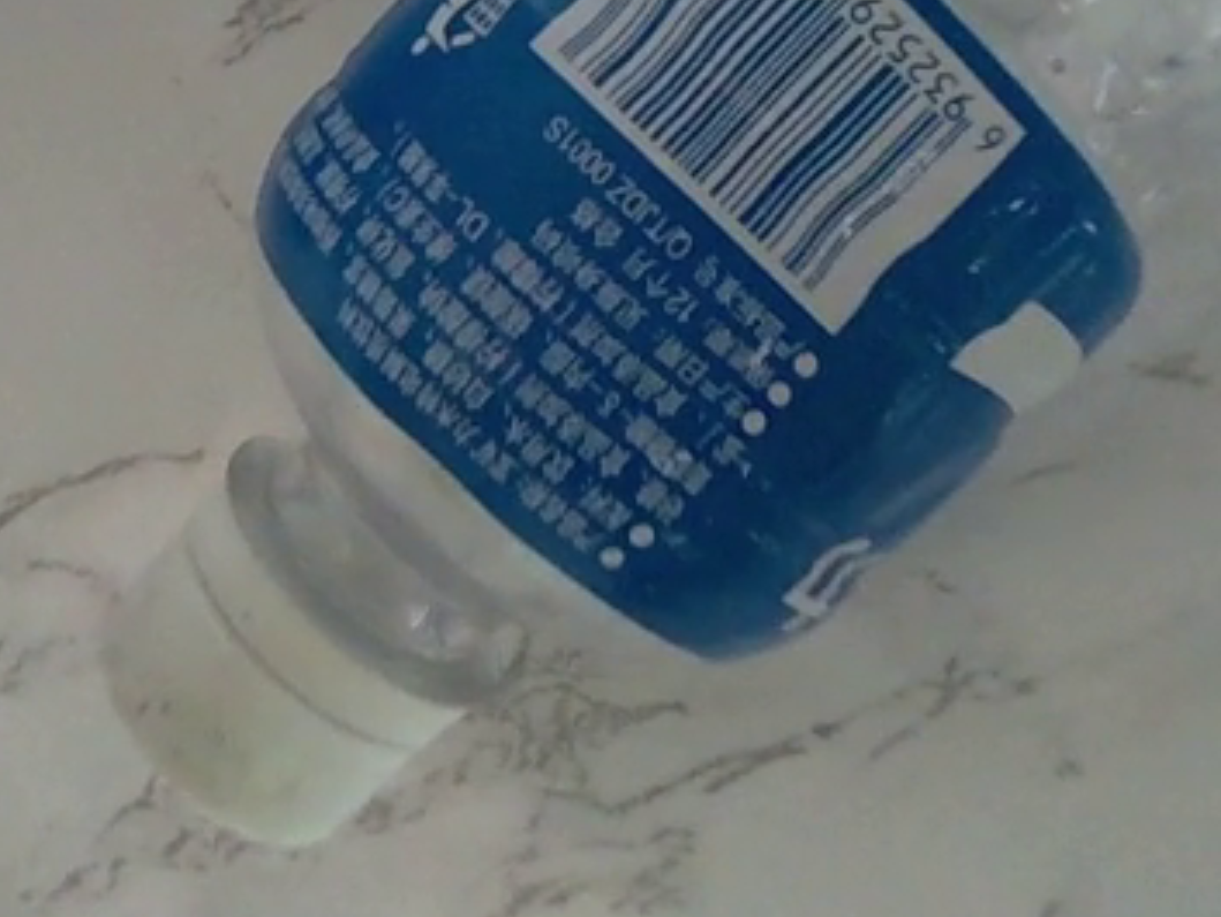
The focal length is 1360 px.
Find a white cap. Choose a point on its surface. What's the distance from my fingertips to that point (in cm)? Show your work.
Where the fingertips would meet: pixel (572, 742), depth ≈ 9.5 cm
White cap: pixel (268, 704), depth ≈ 11.3 cm
Ahead = object depth − fingertip depth = 11.3 − 9.5 = 1.8 cm
Right of the fingertips ≈ -2.5 cm
Down from the fingertips ≈ 0.3 cm
Distance = √(ahead² + right² + down²) = √(1.8² + (-2.5)² + 0.3²) = 3.1 cm
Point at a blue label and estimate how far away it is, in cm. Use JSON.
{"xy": [703, 257], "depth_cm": 9.0}
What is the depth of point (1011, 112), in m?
0.089
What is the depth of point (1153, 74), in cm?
14.6
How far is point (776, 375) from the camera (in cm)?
9.2
